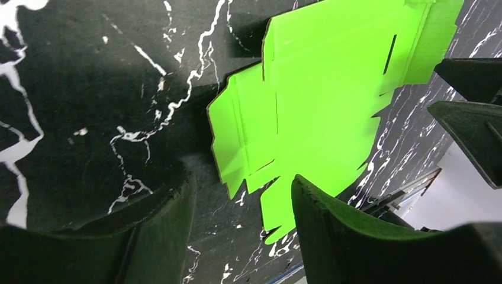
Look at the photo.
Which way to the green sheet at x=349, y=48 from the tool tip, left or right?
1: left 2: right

2

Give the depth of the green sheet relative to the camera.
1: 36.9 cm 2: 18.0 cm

2

